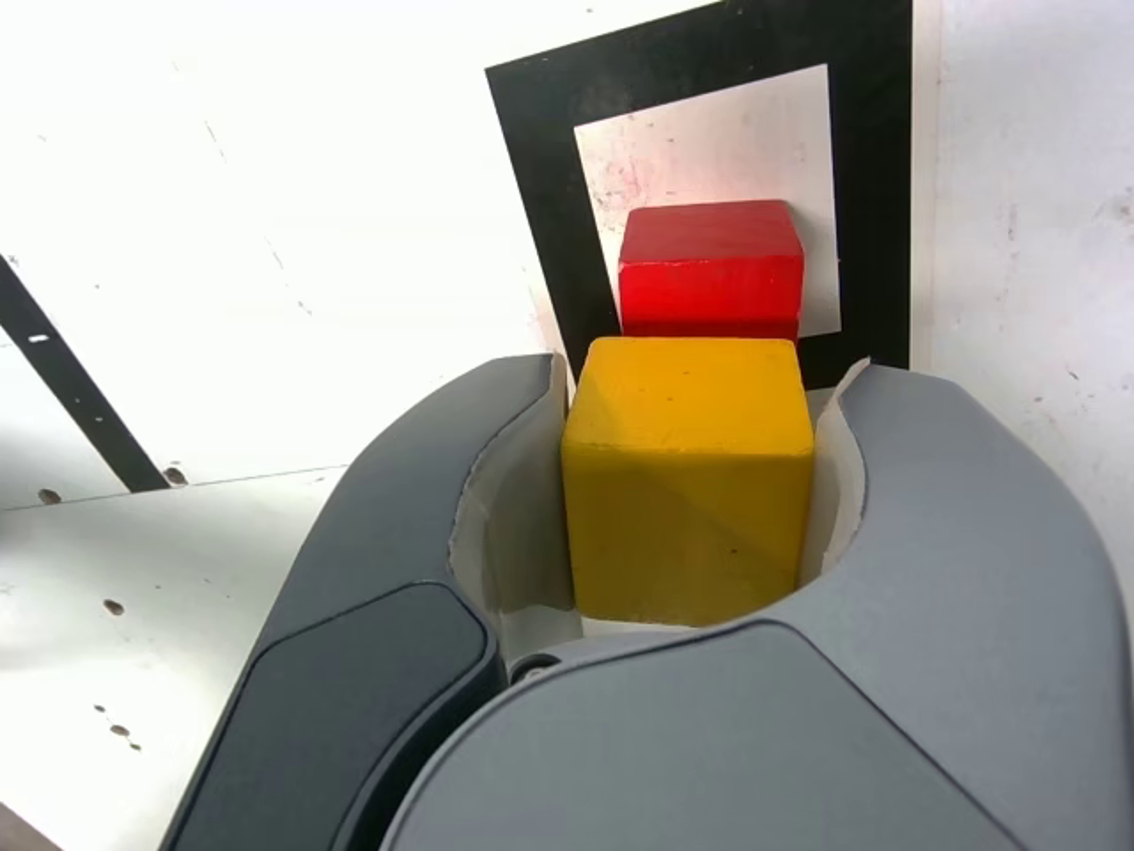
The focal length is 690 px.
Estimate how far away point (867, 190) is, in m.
0.174
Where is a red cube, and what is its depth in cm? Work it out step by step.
Location: (709, 266)
Endpoints: (619, 266), (805, 270)
Apparent span = √((805 − 619)² + (270 − 266)²) = 186 px
True span ≈ 4.0 cm
Distance = focal length × true span / apparent span = 690 × 4.0 / 186 = 14.8 cm
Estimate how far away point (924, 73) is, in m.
0.159
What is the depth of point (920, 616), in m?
0.062
